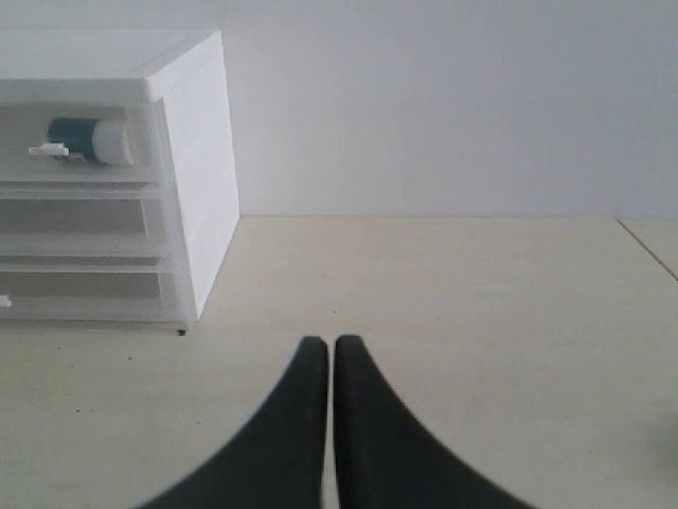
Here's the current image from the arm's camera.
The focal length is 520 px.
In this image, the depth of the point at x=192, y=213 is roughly forty-nine centimetres.
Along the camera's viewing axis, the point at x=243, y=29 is fifty-nine centimetres out.
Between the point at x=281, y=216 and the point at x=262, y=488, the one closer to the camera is the point at x=262, y=488.
